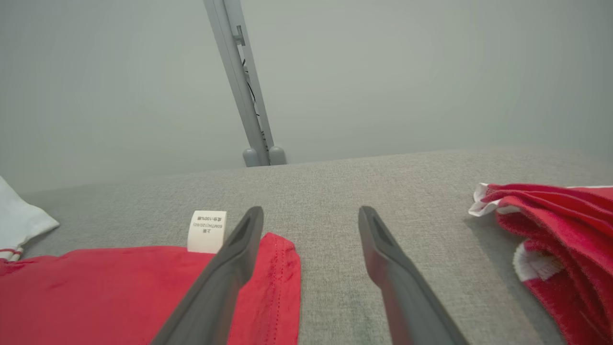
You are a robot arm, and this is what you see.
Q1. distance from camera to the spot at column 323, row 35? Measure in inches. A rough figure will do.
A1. 18

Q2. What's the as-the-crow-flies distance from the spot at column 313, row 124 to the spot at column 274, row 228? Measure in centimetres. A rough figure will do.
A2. 42

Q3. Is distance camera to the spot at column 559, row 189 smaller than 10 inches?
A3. yes

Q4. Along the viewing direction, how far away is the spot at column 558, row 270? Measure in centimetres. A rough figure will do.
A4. 13

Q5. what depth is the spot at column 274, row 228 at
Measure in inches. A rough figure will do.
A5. 8

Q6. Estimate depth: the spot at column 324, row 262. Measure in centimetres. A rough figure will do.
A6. 17

